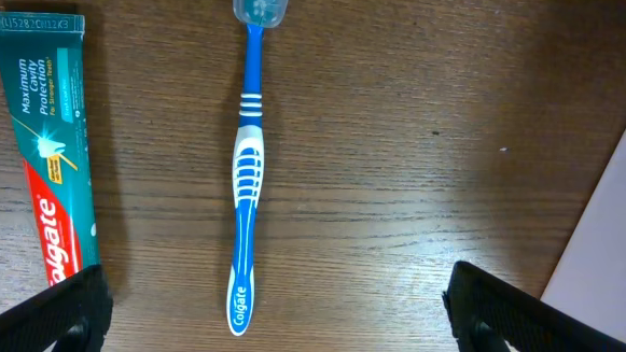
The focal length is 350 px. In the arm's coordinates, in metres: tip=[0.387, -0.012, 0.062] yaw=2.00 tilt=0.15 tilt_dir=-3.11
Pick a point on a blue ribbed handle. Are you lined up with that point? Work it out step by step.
Blue ribbed handle: at (249, 151)
Where the gripper would land: (271, 184)
Gap right in the picture ≈ -0.010 m
Gap up in the picture ≈ 0.020 m
Picture right, in the arm's axes = (cos(yaw), sin(yaw)) = (cos(2.00), sin(2.00)) = (-0.416, 0.909)
Picture up, in the arm's axes = (-sin(yaw), cos(yaw)) = (-0.909, -0.416)
Move = gap right * picture right + gap up * picture up = -0.010 * (-0.416, 0.909) + 0.020 * (-0.909, -0.416) = (-0.014, -0.017) m
Target = tip + move = (0.387, -0.012) + (-0.014, -0.017) = (0.373, -0.029) m
Distance to move = sqrt((-0.014)^2 + (-0.017)^2) = 0.022 m
Lined up (within 0.02 m)? 0.022 >= 0.02, so no
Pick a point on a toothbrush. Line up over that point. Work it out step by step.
Toothbrush: at (270, 2)
Where the gripper would land: (271, 184)
Gap right in the picture ≈ -0.001 m
Gap up in the picture ≈ 0.074 m
Picture right, in the arm's axes = (cos(yaw), sin(yaw)) = (cos(2.00), sin(2.00)) = (-0.416, 0.909)
Picture up, in the arm's axes = (-sin(yaw), cos(yaw)) = (-0.909, -0.416)
Move = gap right * picture right + gap up * picture up = -0.001 * (-0.416, 0.909) + 0.074 * (-0.909, -0.416) = (-0.067, -0.032) m
Target = tip + move = (0.387, -0.012) + (-0.067, -0.032) = (0.320, -0.044) m
Distance to move = sqrt((-0.067)^2 + (-0.032)^2) = 0.074 m
Lined up already (within 0.02 m)? 0.074 >= 0.02, so no
